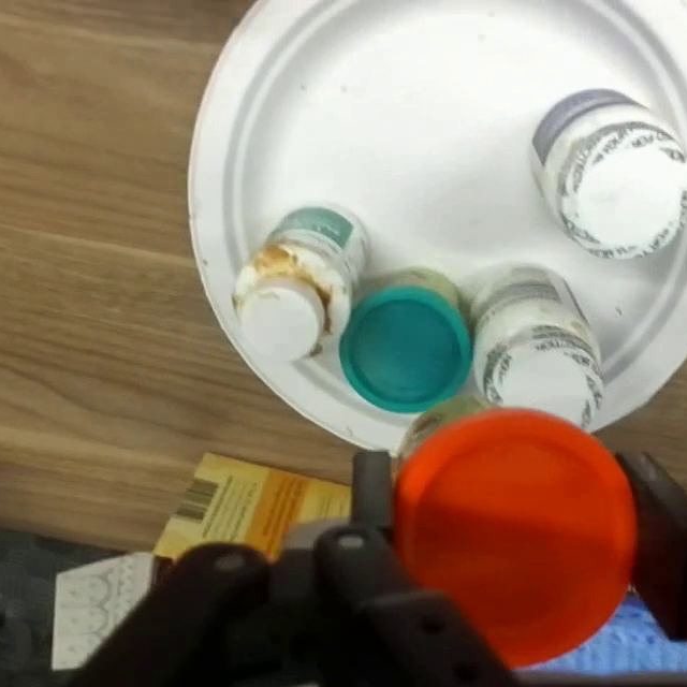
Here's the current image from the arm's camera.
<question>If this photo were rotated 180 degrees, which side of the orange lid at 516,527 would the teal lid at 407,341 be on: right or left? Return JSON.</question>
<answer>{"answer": "right"}</answer>
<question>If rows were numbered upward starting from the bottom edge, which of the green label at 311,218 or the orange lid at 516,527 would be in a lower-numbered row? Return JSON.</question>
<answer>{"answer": "the orange lid"}</answer>
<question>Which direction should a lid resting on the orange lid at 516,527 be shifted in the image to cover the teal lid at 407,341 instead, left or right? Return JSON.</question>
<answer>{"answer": "left"}</answer>
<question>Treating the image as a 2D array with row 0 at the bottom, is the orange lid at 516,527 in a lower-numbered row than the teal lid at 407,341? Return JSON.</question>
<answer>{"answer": "yes"}</answer>
